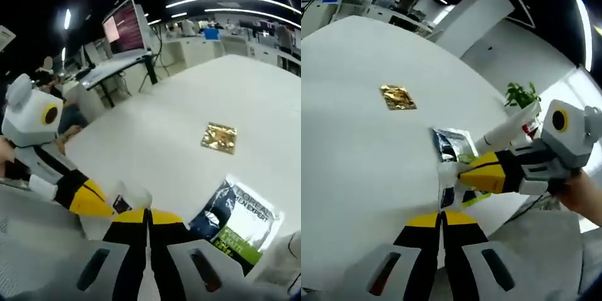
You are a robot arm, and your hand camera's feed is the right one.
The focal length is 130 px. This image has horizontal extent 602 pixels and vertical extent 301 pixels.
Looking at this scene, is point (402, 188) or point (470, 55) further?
point (470, 55)

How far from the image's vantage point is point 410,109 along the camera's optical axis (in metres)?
0.236

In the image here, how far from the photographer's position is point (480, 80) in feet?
3.176

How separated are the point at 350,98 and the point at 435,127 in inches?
6.66

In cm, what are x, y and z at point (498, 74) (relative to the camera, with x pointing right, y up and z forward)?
(112.5, 171.4, 254.2)

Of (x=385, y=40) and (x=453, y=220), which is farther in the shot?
(x=385, y=40)

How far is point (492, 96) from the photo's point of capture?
0.926 m

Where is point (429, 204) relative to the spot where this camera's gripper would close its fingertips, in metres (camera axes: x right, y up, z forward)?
(-0.013, -0.024, 0.046)

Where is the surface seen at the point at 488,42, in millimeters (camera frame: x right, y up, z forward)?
(1072, 2813, 2568)

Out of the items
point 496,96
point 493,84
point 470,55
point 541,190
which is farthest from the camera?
point 470,55

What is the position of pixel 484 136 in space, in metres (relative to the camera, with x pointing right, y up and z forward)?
(0.080, 0.032, 0.316)

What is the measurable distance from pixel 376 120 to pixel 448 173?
133mm

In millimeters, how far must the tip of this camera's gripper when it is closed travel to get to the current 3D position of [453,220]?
43

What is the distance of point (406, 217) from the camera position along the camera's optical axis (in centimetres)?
13.8

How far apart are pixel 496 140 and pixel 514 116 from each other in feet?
0.240

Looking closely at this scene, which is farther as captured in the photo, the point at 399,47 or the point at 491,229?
the point at 399,47

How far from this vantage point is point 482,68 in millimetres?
2787

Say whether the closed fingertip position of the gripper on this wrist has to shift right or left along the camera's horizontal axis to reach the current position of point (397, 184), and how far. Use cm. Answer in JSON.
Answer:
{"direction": "left", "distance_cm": 5.0}

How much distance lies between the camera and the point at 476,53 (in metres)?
2.823

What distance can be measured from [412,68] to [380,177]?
13.42 inches

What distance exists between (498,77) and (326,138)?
3.205 meters

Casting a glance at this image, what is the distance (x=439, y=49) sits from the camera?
74.7 centimetres

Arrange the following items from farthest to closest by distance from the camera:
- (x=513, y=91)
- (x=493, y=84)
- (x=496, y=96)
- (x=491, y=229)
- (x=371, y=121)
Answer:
(x=493, y=84) > (x=496, y=96) > (x=513, y=91) > (x=491, y=229) > (x=371, y=121)

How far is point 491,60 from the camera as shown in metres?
2.593

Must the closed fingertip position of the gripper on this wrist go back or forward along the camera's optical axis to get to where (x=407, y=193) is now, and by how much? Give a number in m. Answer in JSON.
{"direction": "forward", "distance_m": 0.033}

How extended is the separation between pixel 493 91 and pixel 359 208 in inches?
53.73

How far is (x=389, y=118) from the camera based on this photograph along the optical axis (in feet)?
0.634
